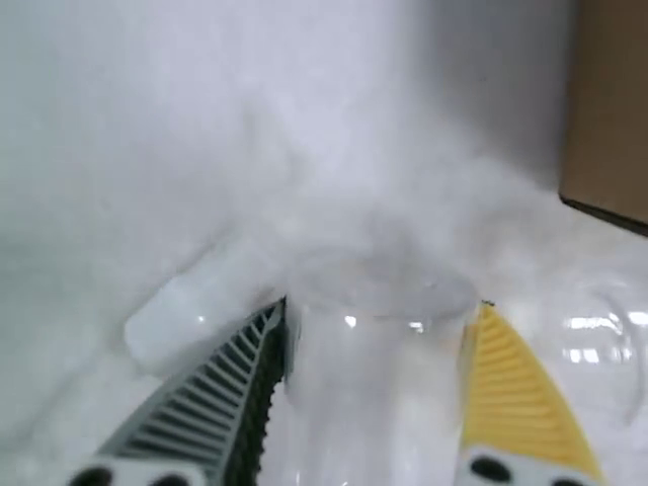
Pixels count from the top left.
does the point at 487,316 sit closer to the lens than the point at 189,423 does
Return a boolean. -> false
What depth would a depth sensor at the camera report for the point at 516,466 (centimeters)? Roughly is fine. -> 7cm
What is the distance between the camera and the point at 540,395 (centimeters)? Roughly is fine. -> 9cm
Give me the depth of the point at 509,471. Report lengths in centimeters. Roughly is fine. -> 7cm
